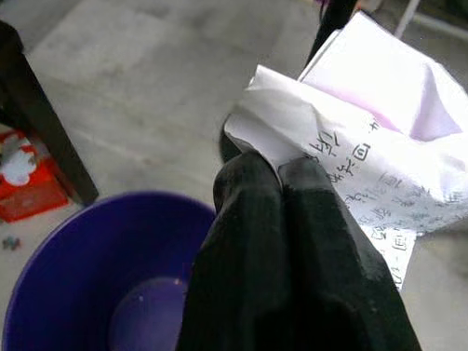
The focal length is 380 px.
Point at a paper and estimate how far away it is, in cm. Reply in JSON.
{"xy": [412, 155], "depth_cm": 9.3}
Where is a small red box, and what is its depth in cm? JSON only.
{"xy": [20, 186], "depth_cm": 63.7}
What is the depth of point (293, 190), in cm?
7.7
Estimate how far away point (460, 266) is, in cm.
79.3
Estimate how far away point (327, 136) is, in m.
0.091
